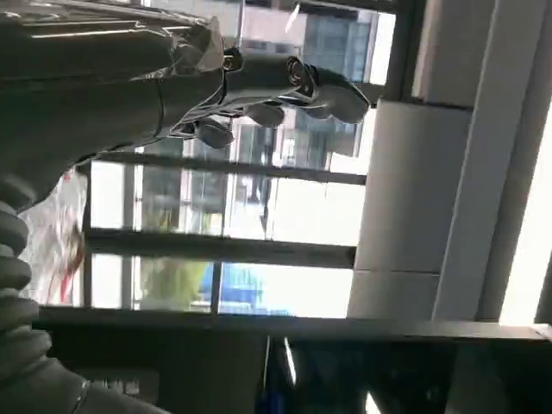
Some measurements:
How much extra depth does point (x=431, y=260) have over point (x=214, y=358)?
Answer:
My estimate is 101.7 cm.
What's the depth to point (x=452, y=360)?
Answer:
The depth is 38.2 cm.
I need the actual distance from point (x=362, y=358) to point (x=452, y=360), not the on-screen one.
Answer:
It comes to 9.9 cm.
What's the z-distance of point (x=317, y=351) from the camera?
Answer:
That's 36.0 cm.
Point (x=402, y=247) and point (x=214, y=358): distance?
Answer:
About 112.9 cm, straight-line.
